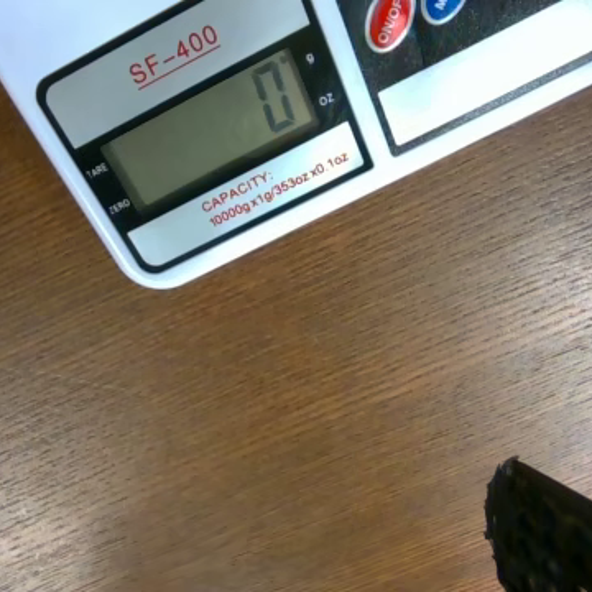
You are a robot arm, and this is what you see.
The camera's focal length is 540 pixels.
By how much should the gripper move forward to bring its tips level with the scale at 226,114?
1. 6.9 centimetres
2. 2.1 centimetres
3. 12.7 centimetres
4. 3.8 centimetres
1
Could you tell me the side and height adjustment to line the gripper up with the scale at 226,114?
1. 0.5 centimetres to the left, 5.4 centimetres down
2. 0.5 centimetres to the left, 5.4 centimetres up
2
